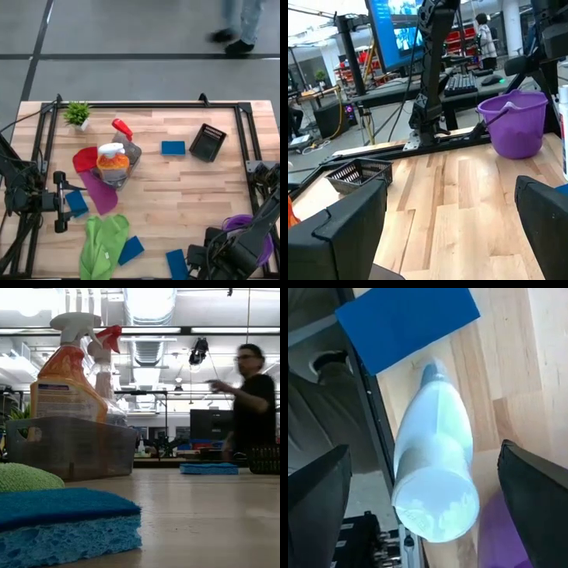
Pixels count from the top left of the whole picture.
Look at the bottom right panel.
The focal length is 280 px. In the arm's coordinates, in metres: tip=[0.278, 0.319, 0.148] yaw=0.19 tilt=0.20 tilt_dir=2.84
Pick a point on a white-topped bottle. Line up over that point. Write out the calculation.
White-topped bottle: pixel (435, 458)
Spot straight below the gripper: (429, 459)
Error right in the picture ≈ 0.003 m
Error up in the picture ≈ 0.009 m
Picture right, in the arm's axes = (cos(yaw), sin(yaw)) = (cos(0.19), sin(0.19)) = (0.982, 0.189)
Picture up, in the arm's axes = (-sin(yaw), cos(yaw)) = (-0.189, 0.982)
Move = error right * picture right + error up * picture up = 0.003 * (0.982, 0.189) + 0.009 * (-0.189, 0.982) = (0.001, 0.009) m
Target = tip + move = (0.278, 0.319) + (0.001, 0.009) = (0.279, 0.328) m
Length of the move = sqrt(0.001^2 + 0.009^2) = 0.009 m
Lined up before the move (within 0.02 m)? 0.009 < 0.02, so yes
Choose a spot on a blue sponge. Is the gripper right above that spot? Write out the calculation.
Blue sponge: pixel (407, 313)
Spot straight below the gripper: (429, 459)
Error right in the picture ≈ -0.031 m
Error up in the picture ≈ 0.064 m
Picture right, in the arm's axes = (cos(yaw), sin(yaw)) = (cos(0.19), sin(0.19)) = (0.982, 0.189)
Picture up, in the arm's axes = (-sin(yaw), cos(yaw)) = (-0.189, 0.982)
Move = error right * picture right + error up * picture up = -0.031 * (0.982, 0.189) + 0.064 * (-0.189, 0.982) = (-0.043, 0.057) m
Target = tip + move = (0.278, 0.319) + (-0.043, 0.057) = (0.235, 0.376) m
Length of the move = sqrt((-0.043)^2 + 0.057^2) = 0.071 m
Lined up (within 0.02 m)? 0.071 >= 0.02, so no
